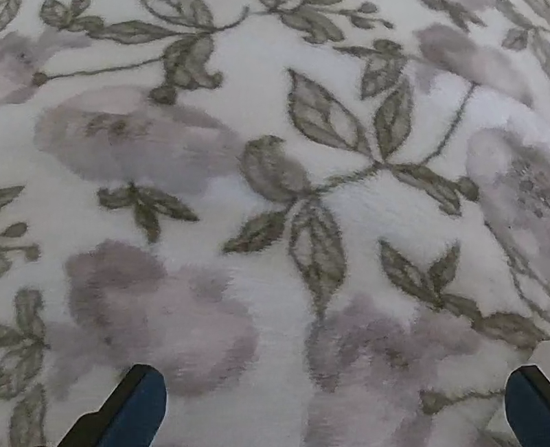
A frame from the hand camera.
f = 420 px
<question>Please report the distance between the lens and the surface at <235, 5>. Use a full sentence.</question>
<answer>From the viewpoint of this photo, the surface at <235, 5> is 7.2in away.</answer>
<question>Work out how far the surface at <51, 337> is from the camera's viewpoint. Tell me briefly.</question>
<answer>The surface at <51, 337> lies at roughly 5.0in from the camera.</answer>
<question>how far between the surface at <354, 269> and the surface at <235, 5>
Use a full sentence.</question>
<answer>A straight line from the surface at <354, 269> to the surface at <235, 5> would be 5.3in long.</answer>
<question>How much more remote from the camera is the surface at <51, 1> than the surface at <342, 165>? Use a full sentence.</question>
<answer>Along the depth axis, the surface at <51, 1> lies beyond the surface at <342, 165> by 1.2in.</answer>
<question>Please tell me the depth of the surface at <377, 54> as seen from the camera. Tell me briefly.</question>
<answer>The surface at <377, 54> sits 7.0in from the camera.</answer>
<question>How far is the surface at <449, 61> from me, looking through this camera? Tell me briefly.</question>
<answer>The surface at <449, 61> is at a depth of 7.3in.</answer>
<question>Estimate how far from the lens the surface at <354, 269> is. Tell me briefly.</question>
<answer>The surface at <354, 269> is at a depth of 5.6in.</answer>
